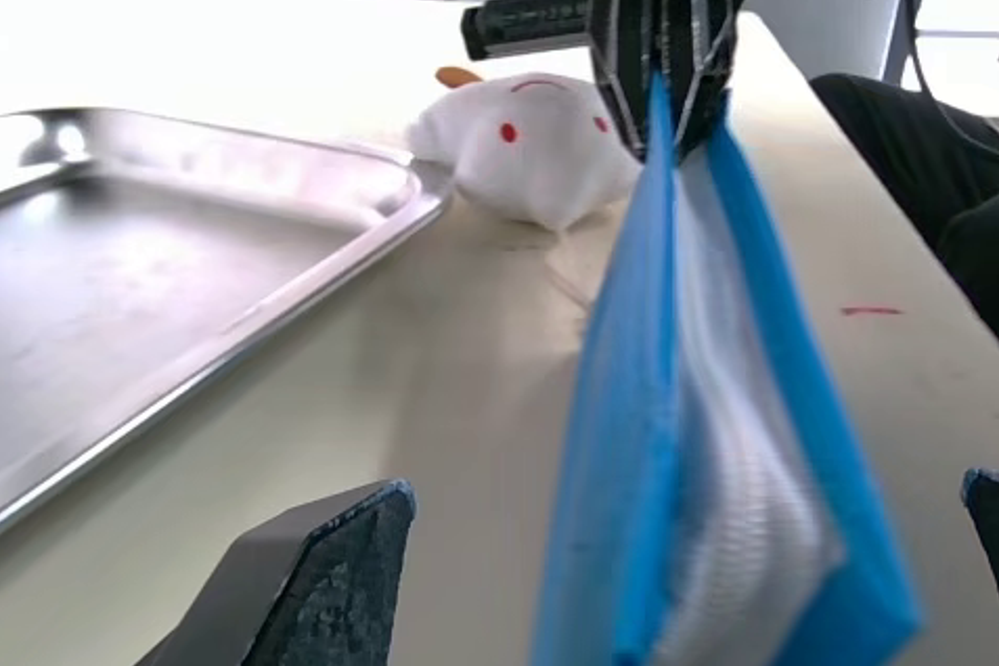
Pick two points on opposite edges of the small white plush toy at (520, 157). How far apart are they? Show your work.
Actual span: about 5.2 cm
Opposite edges: (504, 216), (544, 75)
Span in pixels = sqrt((544 - 504)^2 + (216 - 75)^2) = 147 px
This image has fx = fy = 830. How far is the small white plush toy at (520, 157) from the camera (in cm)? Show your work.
Depth = focal length * actual span / span in pixels = 830 * 5.2 / 147 = 29.4 cm
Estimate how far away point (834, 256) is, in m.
0.32
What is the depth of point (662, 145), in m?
0.16
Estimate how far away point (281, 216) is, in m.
0.33
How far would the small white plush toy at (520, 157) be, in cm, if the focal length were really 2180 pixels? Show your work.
Depth = focal length * actual span / span in pixels = 2180 * 5.2 / 147 = 77.1 cm
